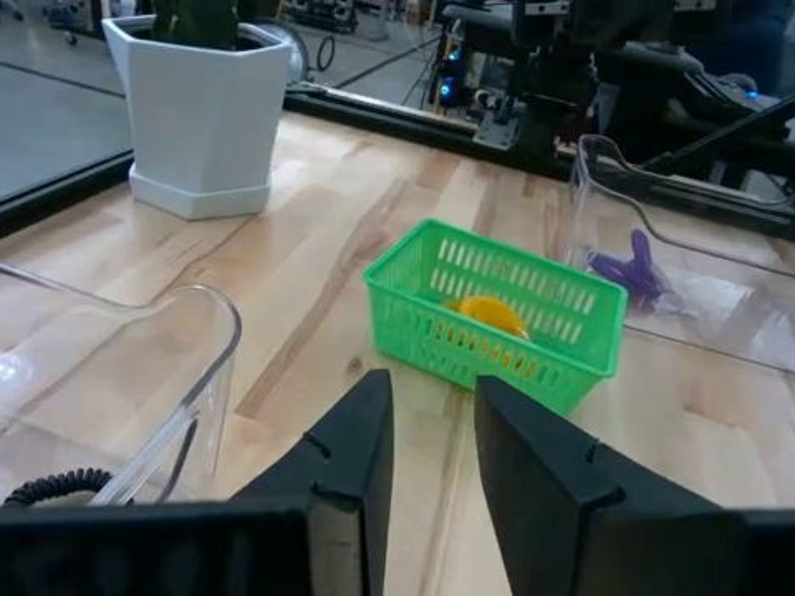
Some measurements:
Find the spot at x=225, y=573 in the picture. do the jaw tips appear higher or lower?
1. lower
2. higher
2. higher
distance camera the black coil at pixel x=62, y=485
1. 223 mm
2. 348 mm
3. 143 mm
1. 223 mm
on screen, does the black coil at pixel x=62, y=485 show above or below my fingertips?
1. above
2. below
2. below
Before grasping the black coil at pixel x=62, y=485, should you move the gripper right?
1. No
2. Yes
1. No
